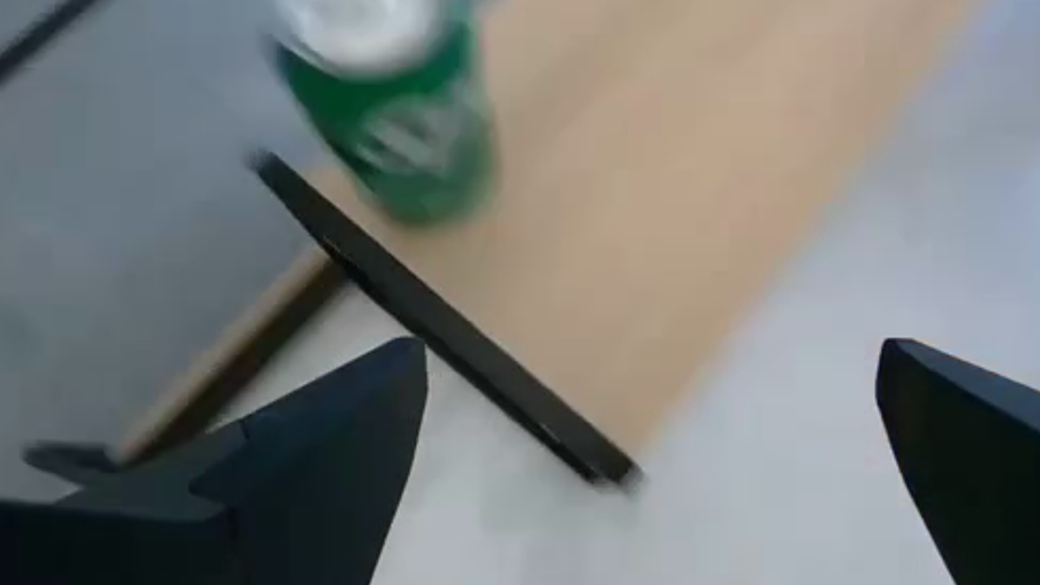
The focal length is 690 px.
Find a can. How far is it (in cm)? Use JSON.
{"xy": [375, 47], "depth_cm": 20.0}
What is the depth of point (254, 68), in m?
1.348
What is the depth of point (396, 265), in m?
0.279
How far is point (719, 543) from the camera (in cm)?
41.2
